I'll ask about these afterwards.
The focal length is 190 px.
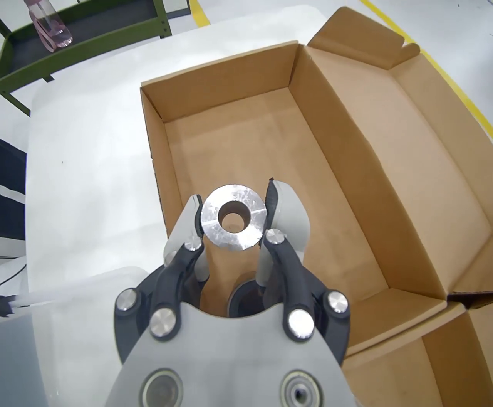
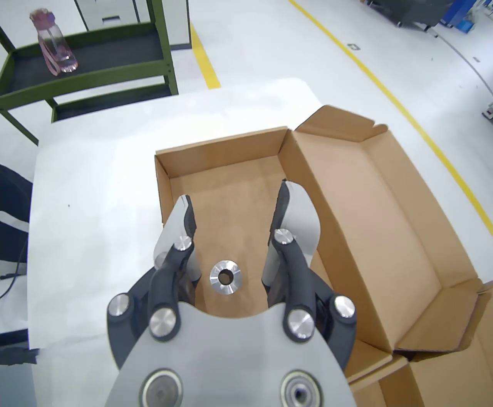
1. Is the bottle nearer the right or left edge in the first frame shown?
Left.
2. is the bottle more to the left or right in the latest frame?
Left.
